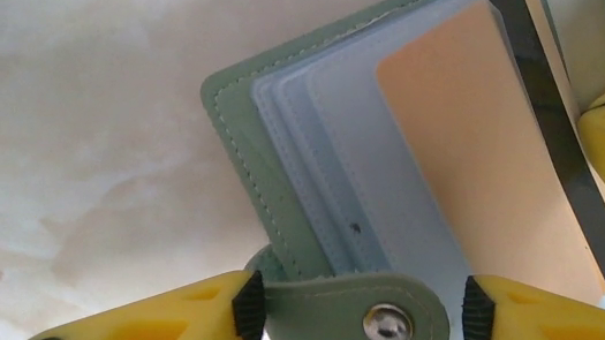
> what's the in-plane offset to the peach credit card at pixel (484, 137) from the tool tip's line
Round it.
1 inch right and 1 inch up
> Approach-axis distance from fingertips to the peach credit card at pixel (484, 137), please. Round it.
about 1 inch
